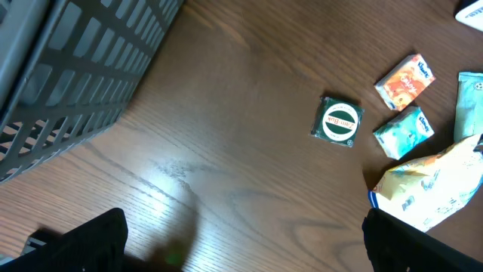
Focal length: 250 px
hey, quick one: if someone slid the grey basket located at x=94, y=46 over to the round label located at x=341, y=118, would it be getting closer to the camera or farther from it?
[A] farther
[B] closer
A
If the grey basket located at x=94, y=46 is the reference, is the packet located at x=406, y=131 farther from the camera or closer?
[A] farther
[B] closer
A
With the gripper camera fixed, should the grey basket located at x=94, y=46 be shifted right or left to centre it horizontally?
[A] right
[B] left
A
